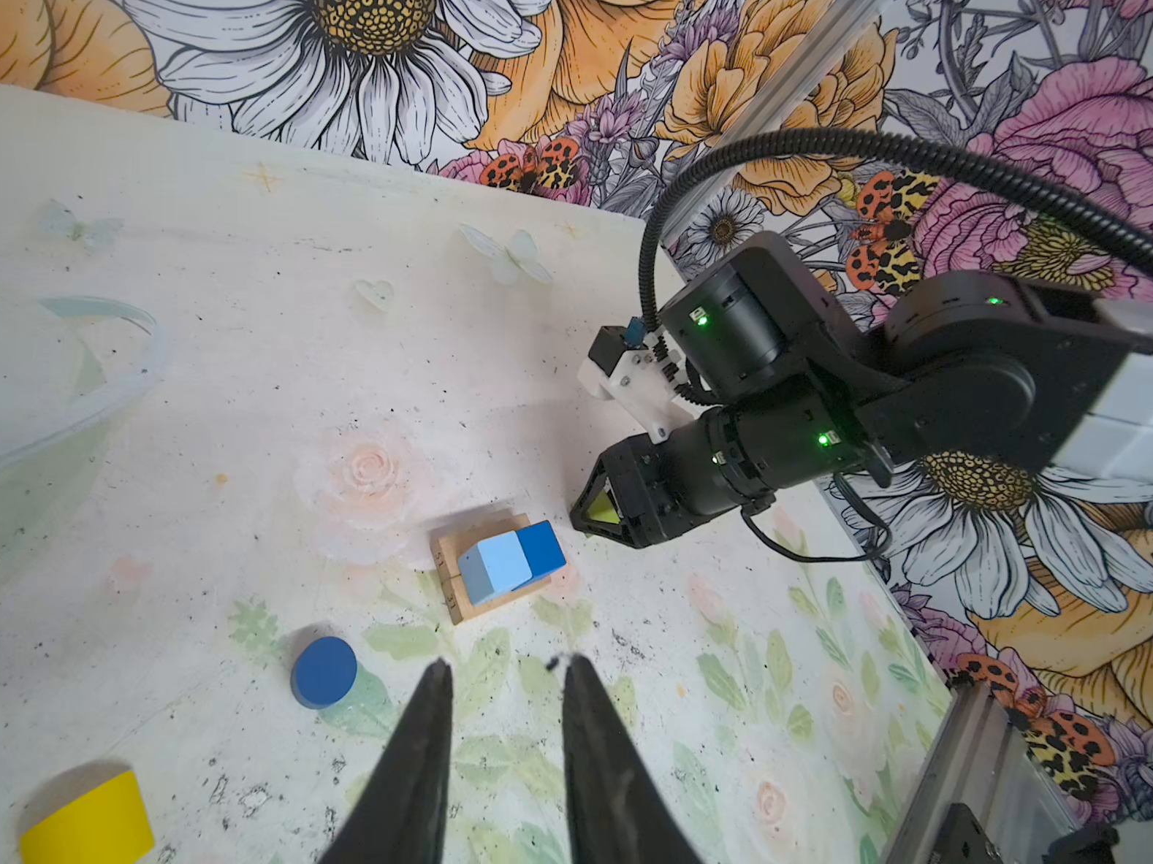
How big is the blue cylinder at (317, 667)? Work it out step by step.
True size ≈ 3.1 cm
Opposite edges: (301, 651), (346, 696)
Apparent size = √((346 - 301)² + (696 - 651)²) = 64 px
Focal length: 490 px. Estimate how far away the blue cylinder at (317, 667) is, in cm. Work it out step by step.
Distance from the camera = focal length × true size / apparent size = 490 × 3.1 / 64 = 23.7 cm
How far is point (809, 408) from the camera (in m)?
0.246
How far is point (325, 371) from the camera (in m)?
0.357
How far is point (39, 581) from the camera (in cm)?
22.5
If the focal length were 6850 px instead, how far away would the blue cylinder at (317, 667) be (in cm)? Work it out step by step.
Distance from the camera = focal length × true size / apparent size = 6850 × 3.1 / 64 = 331.8 cm
